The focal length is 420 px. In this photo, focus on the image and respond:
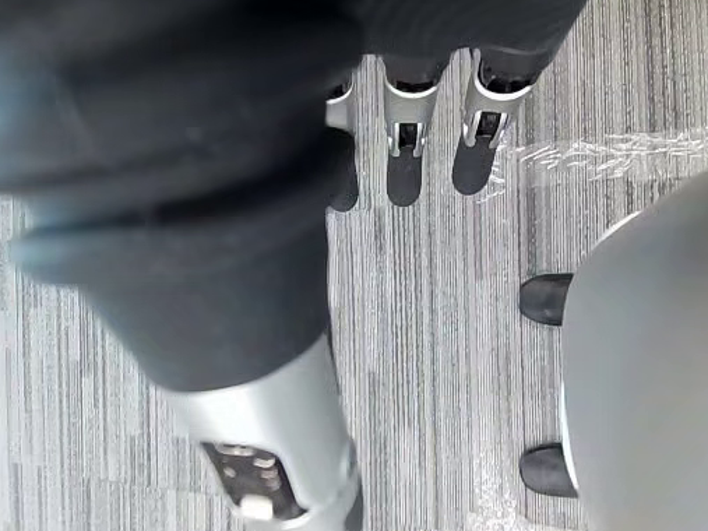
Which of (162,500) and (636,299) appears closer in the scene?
(636,299)

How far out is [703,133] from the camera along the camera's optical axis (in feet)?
1.65

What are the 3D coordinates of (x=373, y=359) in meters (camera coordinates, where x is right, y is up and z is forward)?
(0.028, -0.139, 0.614)

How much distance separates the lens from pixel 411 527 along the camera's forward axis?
57.4cm

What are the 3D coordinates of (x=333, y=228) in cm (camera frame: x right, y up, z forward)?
(-3.3, 5.6, 65.3)

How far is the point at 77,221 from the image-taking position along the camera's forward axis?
0.140 ft

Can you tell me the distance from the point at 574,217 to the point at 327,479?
56.1cm

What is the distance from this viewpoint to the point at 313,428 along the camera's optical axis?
5.9 centimetres

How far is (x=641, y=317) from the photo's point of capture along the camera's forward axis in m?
0.10

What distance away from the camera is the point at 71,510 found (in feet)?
2.63

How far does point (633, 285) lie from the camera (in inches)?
4.37

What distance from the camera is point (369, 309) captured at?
622 millimetres

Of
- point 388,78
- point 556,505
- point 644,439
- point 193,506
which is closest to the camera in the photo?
point 644,439

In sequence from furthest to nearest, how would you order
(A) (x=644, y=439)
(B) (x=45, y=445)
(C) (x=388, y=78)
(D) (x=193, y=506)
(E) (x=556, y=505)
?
(B) (x=45, y=445), (D) (x=193, y=506), (E) (x=556, y=505), (C) (x=388, y=78), (A) (x=644, y=439)

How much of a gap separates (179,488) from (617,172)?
825 millimetres

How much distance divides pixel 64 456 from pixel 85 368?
188 mm

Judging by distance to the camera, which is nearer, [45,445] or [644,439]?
[644,439]

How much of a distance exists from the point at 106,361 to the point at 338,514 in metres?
0.87

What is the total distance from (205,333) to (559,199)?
57.8 cm

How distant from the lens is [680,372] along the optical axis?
0.09 meters

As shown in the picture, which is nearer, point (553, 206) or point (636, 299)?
point (636, 299)

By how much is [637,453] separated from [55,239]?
121mm

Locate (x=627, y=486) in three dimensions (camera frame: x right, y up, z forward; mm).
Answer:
(67, -54, 99)
